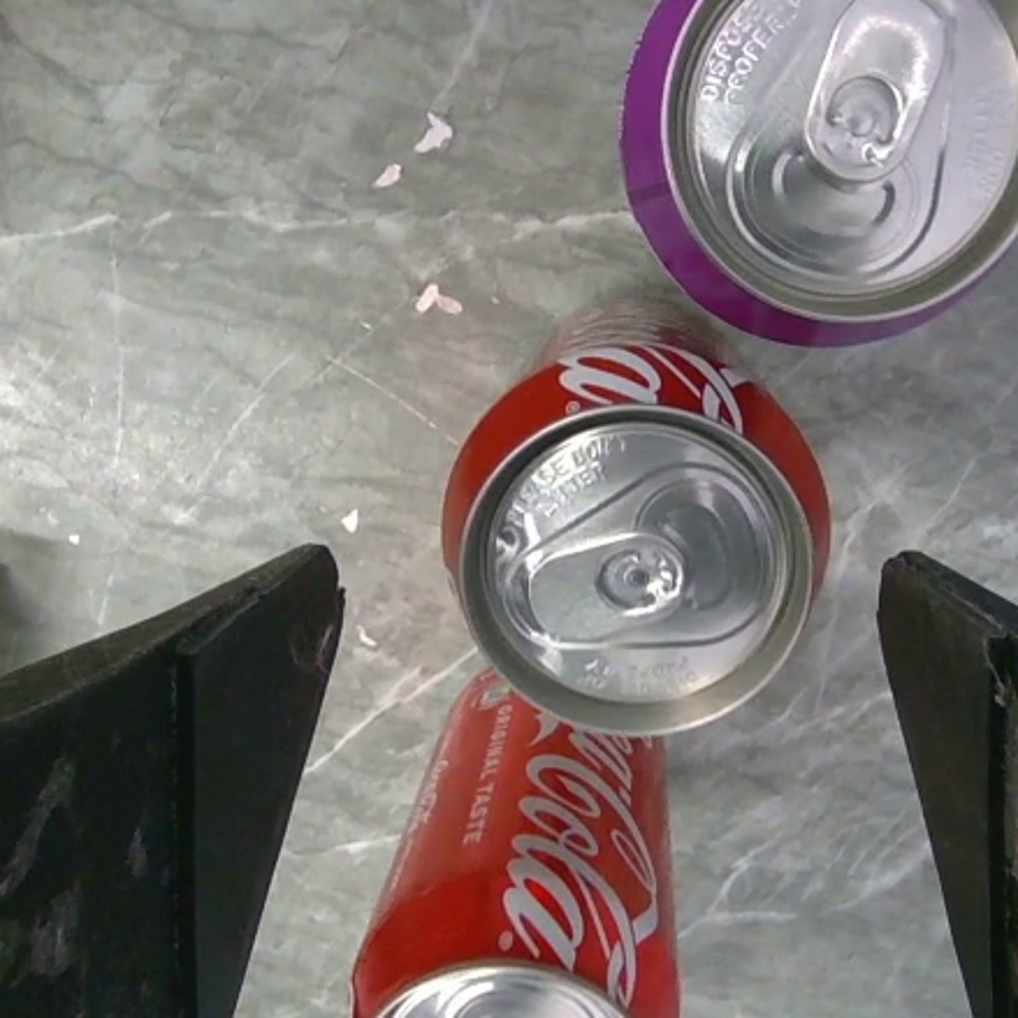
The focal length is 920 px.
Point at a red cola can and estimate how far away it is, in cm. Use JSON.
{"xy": [525, 903], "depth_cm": 16.7}
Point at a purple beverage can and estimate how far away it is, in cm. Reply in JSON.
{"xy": [840, 112], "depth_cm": 12.1}
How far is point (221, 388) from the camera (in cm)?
24.6
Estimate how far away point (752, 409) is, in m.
0.142
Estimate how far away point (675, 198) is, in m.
0.124
